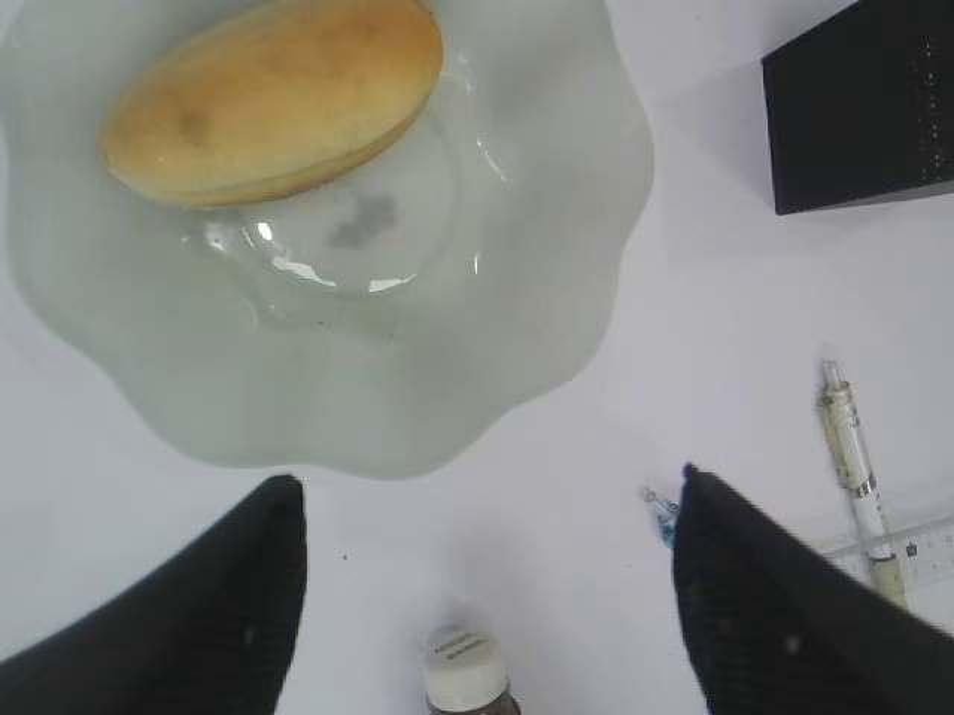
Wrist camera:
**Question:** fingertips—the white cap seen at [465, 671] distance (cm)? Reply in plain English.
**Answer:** Distance from the fingertips to the white cap seen at [465, 671]: 18.5 cm.

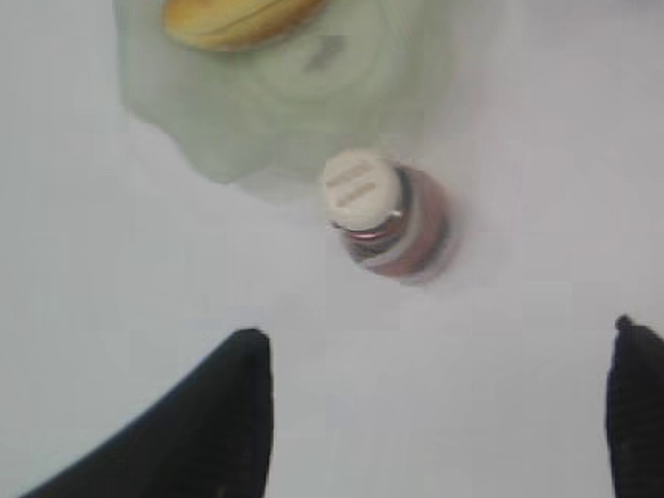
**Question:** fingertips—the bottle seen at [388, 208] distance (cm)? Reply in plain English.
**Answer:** Distance from the fingertips to the bottle seen at [388, 208]: 18.2 cm.

